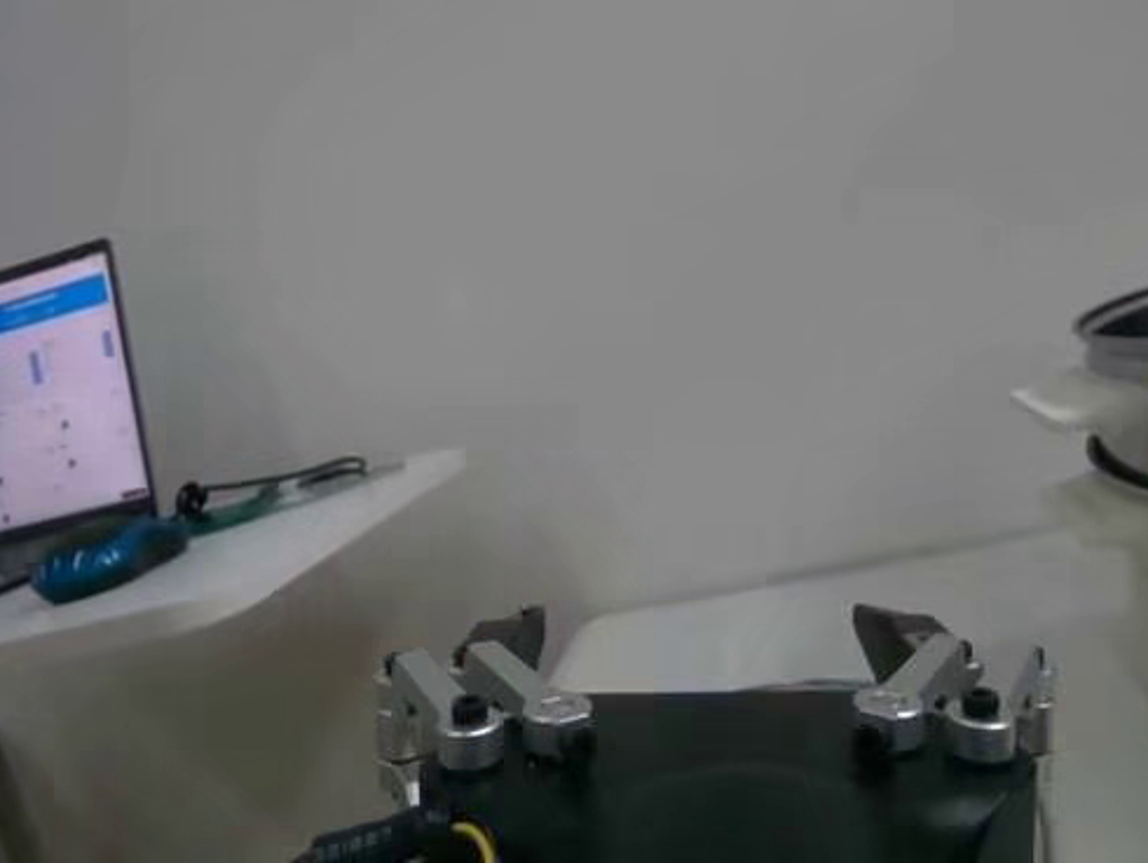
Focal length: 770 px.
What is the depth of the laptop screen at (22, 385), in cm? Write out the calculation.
Real size ≈ 23.5 cm
Edge pixels: (1, 272), (48, 523)
Size in pixels = √((48 − 1)² + (523 − 272)²) = 255 px
Depth = focal length × real size ÷ size in pixels = 770 × 23.5 ÷ 255 = 71.0 cm
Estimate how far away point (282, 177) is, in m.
0.770
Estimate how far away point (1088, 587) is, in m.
0.594
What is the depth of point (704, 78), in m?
0.685
